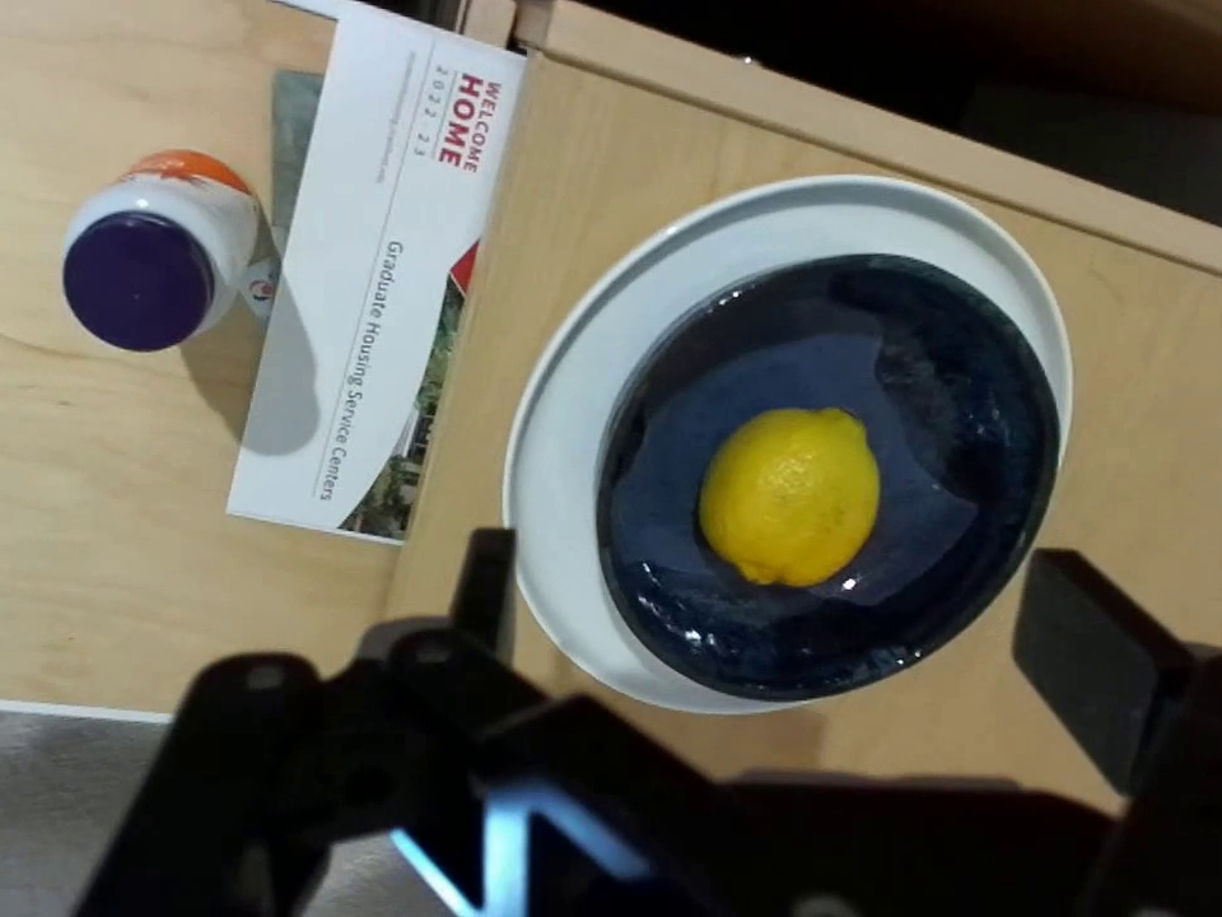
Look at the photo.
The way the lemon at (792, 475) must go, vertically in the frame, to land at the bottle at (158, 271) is up.
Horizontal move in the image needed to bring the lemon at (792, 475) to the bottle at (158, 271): left.
